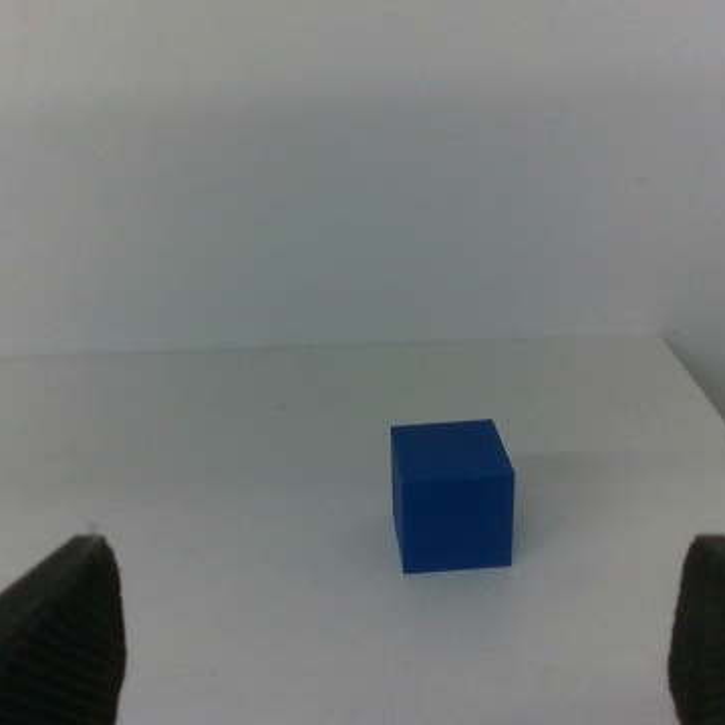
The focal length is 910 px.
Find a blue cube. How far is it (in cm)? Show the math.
Position in the image: (452, 494)
Opposite edges: (449, 424), (459, 568)
Size in the image = √((459 − 449)² + (568 − 424)²) = 144 px
True size ≈ 6.6 cm
Depth = focal length × true size ÷ size in the image = 910 × 6.6 ÷ 144 = 41.7 cm
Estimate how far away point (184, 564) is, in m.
0.431
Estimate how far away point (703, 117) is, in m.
0.601
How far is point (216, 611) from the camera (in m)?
0.400
